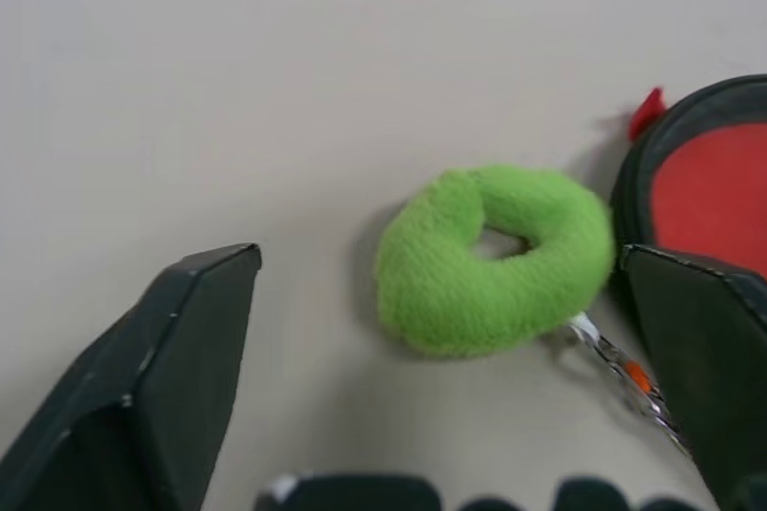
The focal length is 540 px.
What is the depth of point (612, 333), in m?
0.15
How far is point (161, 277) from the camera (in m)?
0.07
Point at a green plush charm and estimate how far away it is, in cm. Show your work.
Location: (457, 303)
Endpoints: (375, 273), (612, 245)
Span in the image = √((612 - 375)² + (273 - 245)²) = 239 px
Actual span ≈ 6.6 cm
Depth = focal length × actual span / span in the image = 540 × 6.6 / 239 = 14.9 cm
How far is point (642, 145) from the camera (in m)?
0.18
